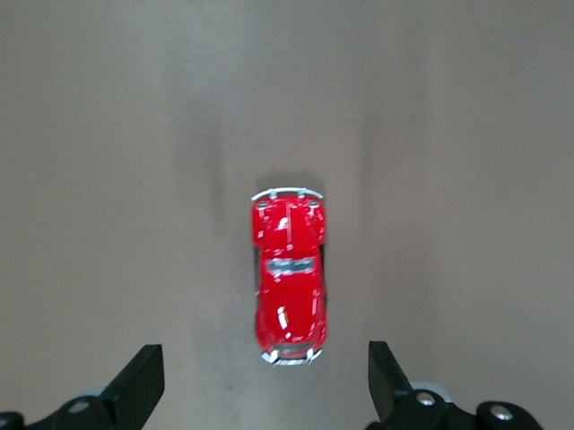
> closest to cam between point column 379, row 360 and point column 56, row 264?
Point column 379, row 360
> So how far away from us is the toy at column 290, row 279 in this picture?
8 inches
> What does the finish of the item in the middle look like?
Glossy red with bright reflections
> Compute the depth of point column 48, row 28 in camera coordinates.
8 inches
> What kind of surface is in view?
It is a plain, smooth, greyish-beige surface with faint shadows and reflections.
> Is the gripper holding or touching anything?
No, the gripper is open and isn't touching anything.
